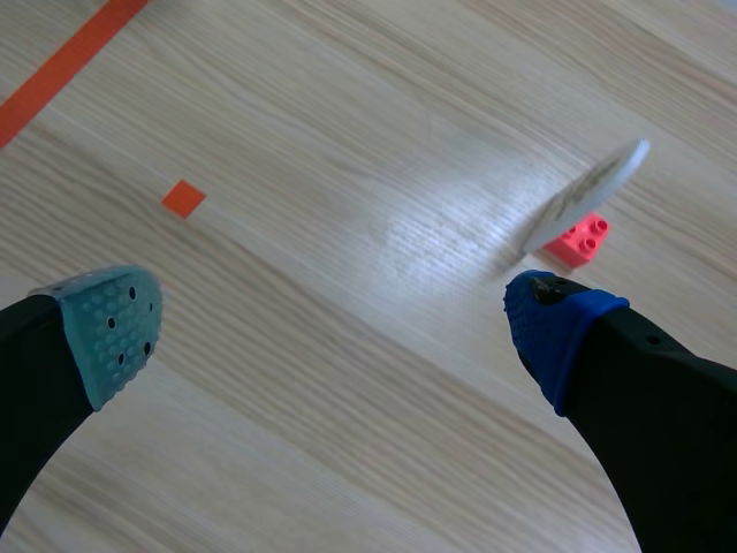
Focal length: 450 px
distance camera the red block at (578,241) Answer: About 29.1 centimetres.
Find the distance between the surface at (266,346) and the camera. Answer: Looks like 26.7 centimetres.
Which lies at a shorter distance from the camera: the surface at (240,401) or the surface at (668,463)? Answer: I'd say the surface at (668,463).
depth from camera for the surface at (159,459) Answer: It's 24.5 centimetres away.
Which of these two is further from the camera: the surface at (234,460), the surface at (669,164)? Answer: The surface at (669,164) is farther.
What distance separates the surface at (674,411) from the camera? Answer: Close to 6.8 centimetres.
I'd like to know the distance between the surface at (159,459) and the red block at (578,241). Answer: approx 28.3 centimetres
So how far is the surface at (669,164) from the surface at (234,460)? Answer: It's about 36.8 centimetres.
